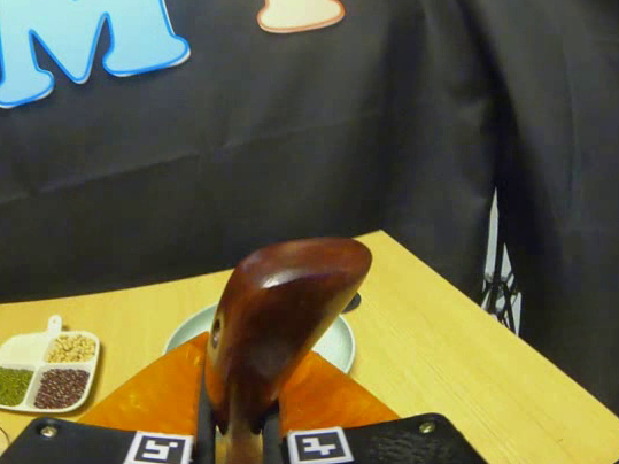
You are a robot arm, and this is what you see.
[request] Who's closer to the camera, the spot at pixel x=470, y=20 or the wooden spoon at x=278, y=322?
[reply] wooden spoon at x=278, y=322
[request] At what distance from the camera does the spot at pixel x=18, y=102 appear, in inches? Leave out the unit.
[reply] 17.0
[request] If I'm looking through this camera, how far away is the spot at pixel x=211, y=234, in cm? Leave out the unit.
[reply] 63.9
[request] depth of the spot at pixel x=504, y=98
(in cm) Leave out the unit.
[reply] 60.2
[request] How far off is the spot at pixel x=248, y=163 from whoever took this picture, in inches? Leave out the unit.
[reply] 24.2
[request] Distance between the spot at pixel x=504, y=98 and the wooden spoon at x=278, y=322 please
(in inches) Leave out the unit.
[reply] 28.3
